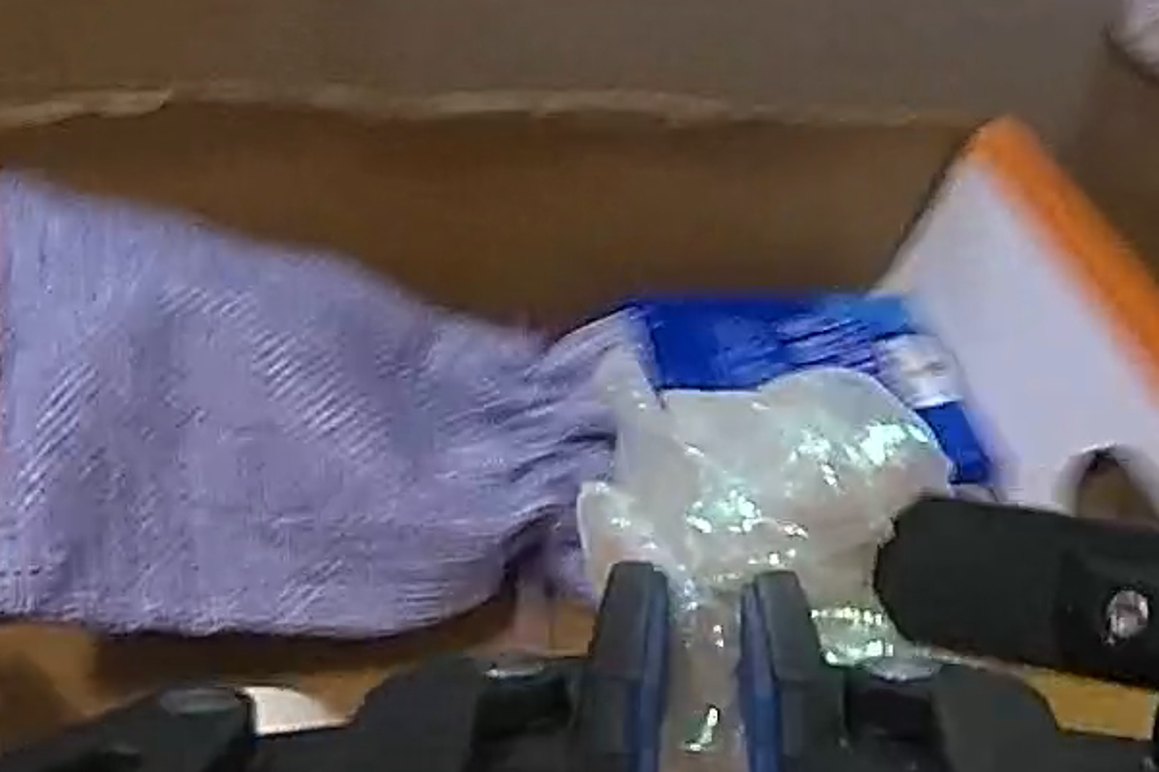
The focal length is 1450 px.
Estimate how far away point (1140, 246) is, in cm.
44.6
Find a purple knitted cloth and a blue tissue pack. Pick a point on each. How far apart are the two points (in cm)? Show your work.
Purple knitted cloth: pixel (238, 435), depth ≈ 22.4 cm
Blue tissue pack: pixel (849, 321), depth ≈ 31.7 cm
Gap across the image ≈ 10.8 cm
Depth gap = 31.7 − 22.4 = 9.3 cm
Distance = √(gap across the image² + depth gap²) = √(10.8² + 9.3²) = 14.3 cm
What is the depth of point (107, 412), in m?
0.212
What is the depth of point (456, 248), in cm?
28.8
